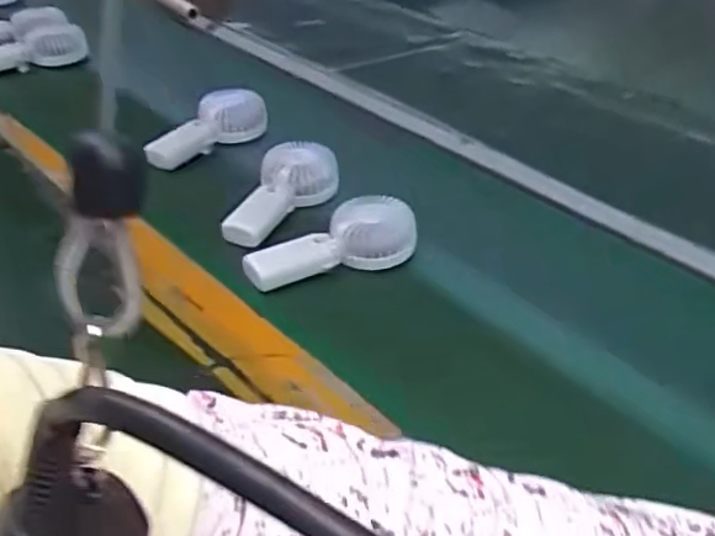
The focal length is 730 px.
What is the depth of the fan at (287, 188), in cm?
83.2
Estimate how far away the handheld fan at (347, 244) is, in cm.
75.2
